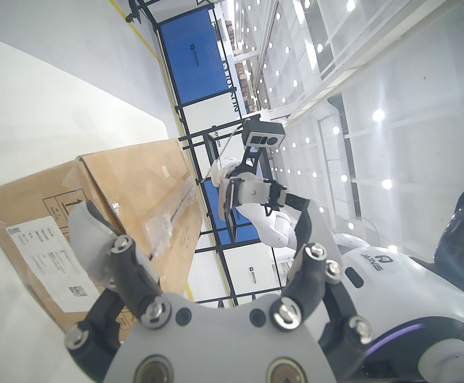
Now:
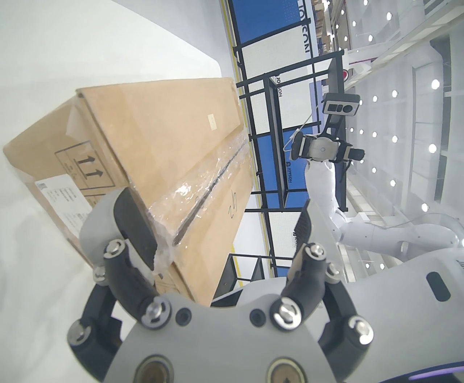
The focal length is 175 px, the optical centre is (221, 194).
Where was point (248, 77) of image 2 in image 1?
[191, 132]
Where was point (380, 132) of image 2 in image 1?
[303, 170]
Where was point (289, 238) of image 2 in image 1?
[245, 273]
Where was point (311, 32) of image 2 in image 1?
[238, 97]
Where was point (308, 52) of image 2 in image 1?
[237, 111]
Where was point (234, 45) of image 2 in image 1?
[175, 105]
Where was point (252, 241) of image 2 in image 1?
[209, 283]
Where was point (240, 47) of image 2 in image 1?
[181, 106]
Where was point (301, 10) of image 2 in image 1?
[229, 79]
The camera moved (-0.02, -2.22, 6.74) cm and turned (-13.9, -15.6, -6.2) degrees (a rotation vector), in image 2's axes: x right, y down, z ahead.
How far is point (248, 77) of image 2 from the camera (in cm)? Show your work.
Same point in image 1: (191, 132)
Lens distortion: small
Without the rotation = (191, 132) rotated by (13.9, 15.6, 6.2) degrees = (249, 78)
Shift in x = 249 - 248 = 1 px, too small to triangulate
Depth by eye ≈ 275.0 cm
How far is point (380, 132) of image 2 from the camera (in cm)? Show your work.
Same point in image 1: (303, 170)
Lens distortion: too large to triangulate
Depth by eye ≈ 422.8 cm
